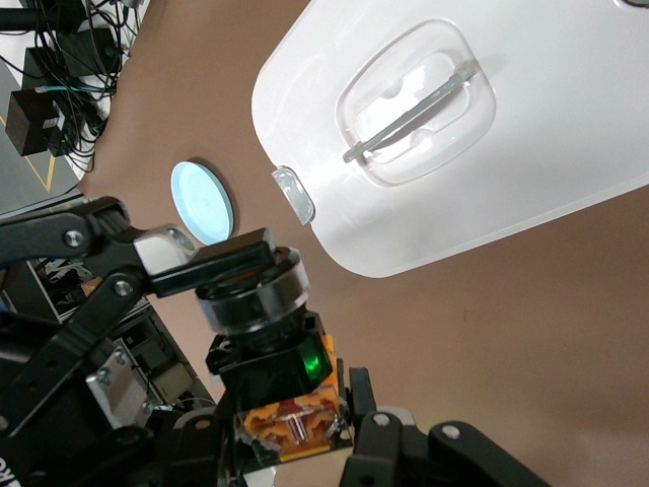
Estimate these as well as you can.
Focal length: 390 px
(1) I'd like the distance from the camera to pixel (77, 59).
A. 418 millimeters
B. 835 millimeters
Solution: B.
(2) What distance is pixel (373, 235) from the camera at?
A. 190 millimeters
B. 373 millimeters
Solution: B.
(3) Say which is more distant from the camera: pixel (503, 58) or pixel (386, 74).
A. pixel (386, 74)
B. pixel (503, 58)
Solution: A.
(4) Guess how far pixel (234, 90) is from the lens.
A. 621 millimeters
B. 1161 millimeters
Solution: A.
(5) More than 1000 millimeters between the camera and pixel (131, 109)?
A. Yes
B. No
Solution: B.
